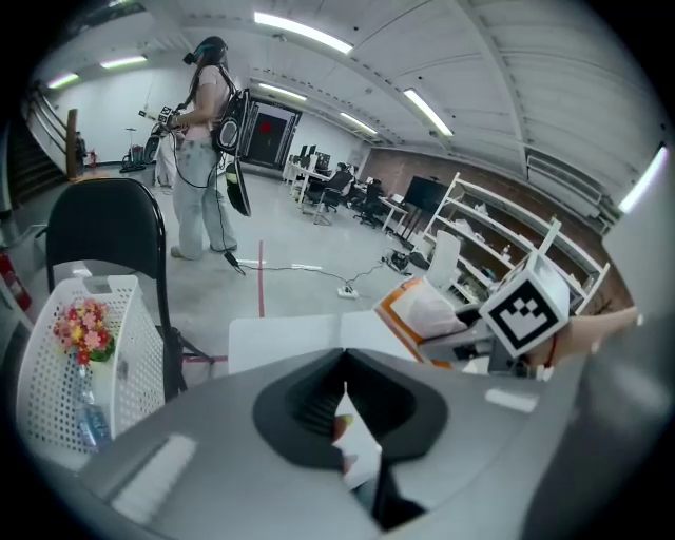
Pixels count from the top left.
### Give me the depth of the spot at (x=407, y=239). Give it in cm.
It's roughly 393.3 cm from the lens.

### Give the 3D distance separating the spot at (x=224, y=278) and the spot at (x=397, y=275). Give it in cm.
About 201.6 cm apart.

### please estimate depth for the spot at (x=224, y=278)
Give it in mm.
Close to 1006 mm.

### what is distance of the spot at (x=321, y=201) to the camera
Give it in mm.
Estimated at 2348 mm.

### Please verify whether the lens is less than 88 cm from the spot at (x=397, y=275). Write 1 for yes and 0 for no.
0

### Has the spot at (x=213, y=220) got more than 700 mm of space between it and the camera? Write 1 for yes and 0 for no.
1

